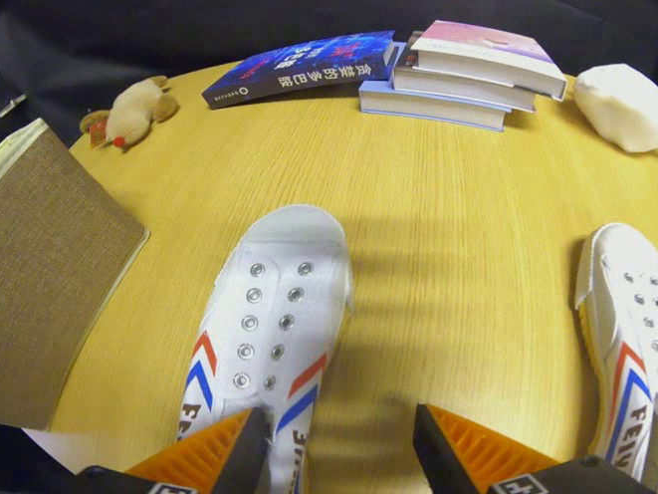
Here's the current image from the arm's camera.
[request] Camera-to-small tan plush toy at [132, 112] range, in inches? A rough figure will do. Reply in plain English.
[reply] Maybe 16 inches.
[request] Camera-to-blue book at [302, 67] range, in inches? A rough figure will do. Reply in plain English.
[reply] Maybe 14 inches.
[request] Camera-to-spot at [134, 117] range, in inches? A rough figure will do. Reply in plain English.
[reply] Maybe 16 inches.
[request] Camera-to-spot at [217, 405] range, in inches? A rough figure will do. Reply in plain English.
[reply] Maybe 6 inches.
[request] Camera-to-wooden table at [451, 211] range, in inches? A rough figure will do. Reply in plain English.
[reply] Maybe 10 inches.
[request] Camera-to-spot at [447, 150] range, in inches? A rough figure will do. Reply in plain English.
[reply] Maybe 12 inches.
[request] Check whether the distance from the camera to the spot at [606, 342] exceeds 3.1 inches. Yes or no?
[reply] Yes
